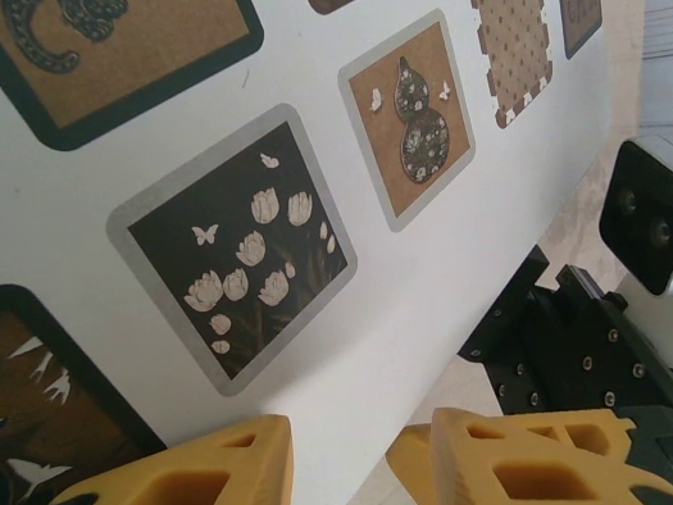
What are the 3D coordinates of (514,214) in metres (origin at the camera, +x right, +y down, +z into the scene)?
(0.054, -0.012, 0.150)

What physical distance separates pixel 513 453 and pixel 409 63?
0.079 metres

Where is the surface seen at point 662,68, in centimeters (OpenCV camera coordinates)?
(35.4, -20.0, 52.5)

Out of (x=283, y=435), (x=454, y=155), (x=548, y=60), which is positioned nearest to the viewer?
(x=283, y=435)

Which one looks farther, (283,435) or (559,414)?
(559,414)

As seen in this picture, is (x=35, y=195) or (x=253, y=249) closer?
(x=35, y=195)

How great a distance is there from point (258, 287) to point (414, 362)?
5.3 centimetres

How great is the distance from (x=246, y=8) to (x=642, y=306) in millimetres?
163

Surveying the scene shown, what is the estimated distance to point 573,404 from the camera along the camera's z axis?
180mm

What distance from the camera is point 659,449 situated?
129 mm

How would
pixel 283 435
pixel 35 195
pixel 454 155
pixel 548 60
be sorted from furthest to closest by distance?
1. pixel 548 60
2. pixel 454 155
3. pixel 283 435
4. pixel 35 195

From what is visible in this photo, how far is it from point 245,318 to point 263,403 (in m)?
0.017

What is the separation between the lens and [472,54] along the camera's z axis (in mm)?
123

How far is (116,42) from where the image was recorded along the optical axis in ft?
0.215

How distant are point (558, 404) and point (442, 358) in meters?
0.084

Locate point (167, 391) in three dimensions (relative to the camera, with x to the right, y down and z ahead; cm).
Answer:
(-2.6, 2.2, 7.8)

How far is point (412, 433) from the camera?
0.444 ft

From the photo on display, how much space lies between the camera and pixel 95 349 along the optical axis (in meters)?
0.070

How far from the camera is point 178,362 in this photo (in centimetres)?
7.9

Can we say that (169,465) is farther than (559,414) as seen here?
No

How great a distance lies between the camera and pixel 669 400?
5.68 inches

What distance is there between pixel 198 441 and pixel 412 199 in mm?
67

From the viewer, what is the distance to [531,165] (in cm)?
15.4
